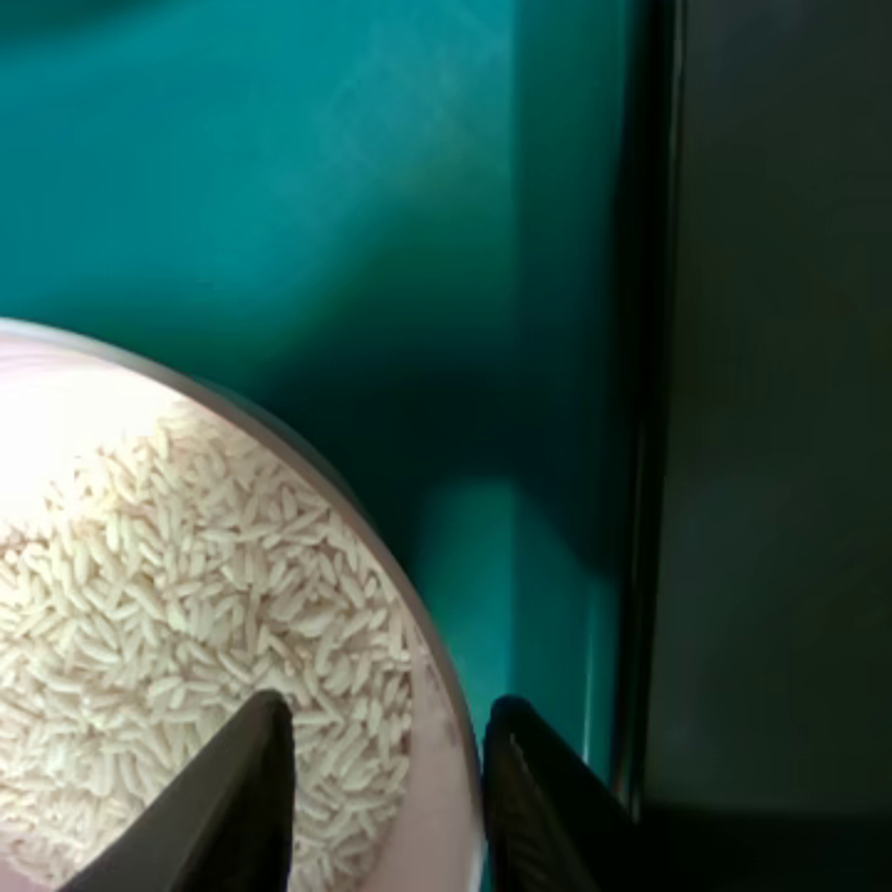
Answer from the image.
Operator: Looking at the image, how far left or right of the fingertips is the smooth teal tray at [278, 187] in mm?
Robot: Left: 17 millimeters
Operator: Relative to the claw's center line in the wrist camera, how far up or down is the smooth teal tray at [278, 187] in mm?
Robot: Up: 55 millimeters
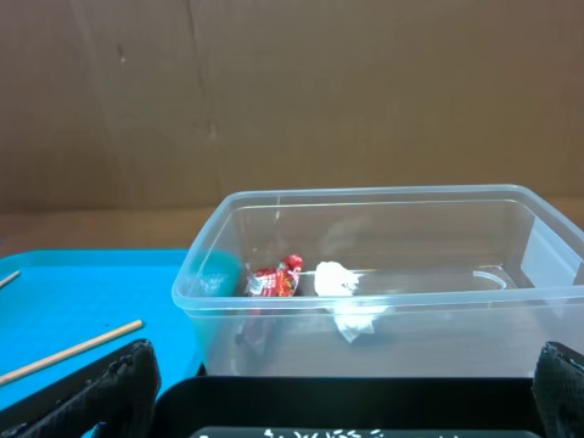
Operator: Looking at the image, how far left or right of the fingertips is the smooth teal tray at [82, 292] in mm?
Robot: Left: 286 millimeters
